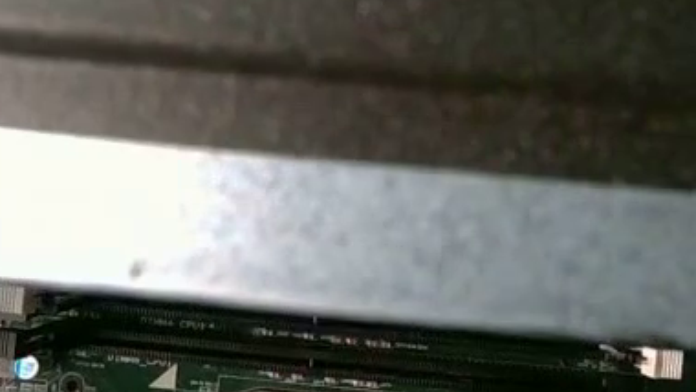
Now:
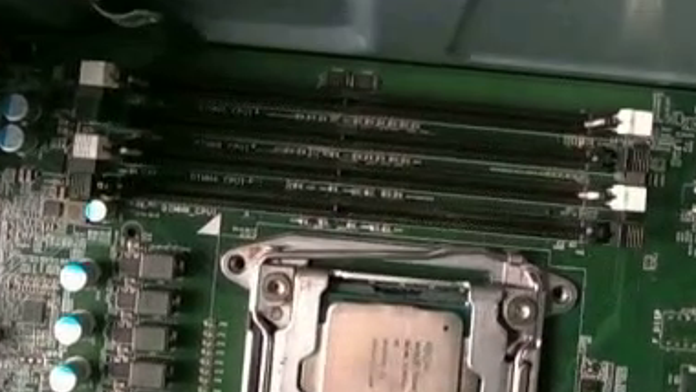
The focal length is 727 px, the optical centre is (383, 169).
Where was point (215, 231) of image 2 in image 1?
[170, 385]
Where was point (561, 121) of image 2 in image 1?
hidden
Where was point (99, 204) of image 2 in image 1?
[30, 360]
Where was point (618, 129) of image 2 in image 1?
hidden
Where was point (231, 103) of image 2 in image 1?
hidden
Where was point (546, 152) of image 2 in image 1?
hidden
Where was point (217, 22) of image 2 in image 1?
hidden
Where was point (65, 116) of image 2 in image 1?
out of view
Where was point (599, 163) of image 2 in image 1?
hidden
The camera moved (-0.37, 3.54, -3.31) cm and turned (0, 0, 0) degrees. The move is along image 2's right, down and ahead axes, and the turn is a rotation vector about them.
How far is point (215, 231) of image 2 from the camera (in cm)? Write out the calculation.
Same point in image 1: (170, 385)
Lens distortion: small
With the camera's turn undone = (170, 385) rotated by (0, 0, 0) degrees = (170, 385)
Shift in y = 385 - 231 = 154 px
Pixels from centre = 385 - 169 = 216 px
Depth = (focal length * move down - pixels from centre * move ahead) / shift = (727 * 3.54 - 216 * (-3.31)) / 154 = (2573.58 - (-714.96)) / 154 = 3288.54 / 154 = 21.4 cm
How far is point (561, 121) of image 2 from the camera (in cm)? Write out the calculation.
Same point in image 1: hidden, so can't triangulate
Estimated depth: about 21.0 cm
